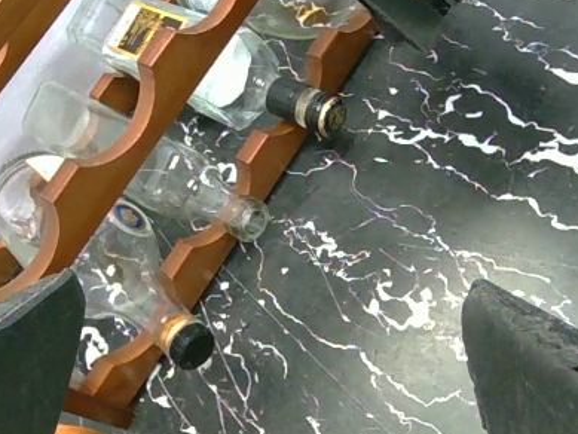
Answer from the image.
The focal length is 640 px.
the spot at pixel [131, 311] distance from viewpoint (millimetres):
436
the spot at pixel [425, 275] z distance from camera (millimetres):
397
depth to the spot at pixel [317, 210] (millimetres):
460
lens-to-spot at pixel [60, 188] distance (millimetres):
354
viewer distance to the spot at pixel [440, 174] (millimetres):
425
